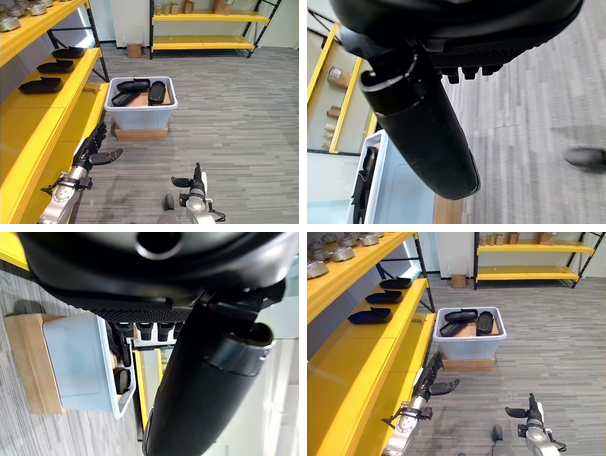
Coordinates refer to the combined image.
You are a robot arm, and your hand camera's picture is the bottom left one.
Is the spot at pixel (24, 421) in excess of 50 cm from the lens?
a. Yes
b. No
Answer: a.
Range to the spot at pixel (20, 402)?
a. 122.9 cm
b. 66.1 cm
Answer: b.
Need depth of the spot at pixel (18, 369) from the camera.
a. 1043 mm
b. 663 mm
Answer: b.
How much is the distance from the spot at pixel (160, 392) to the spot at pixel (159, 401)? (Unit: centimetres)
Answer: 0.6 cm
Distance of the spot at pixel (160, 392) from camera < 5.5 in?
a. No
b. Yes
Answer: b.
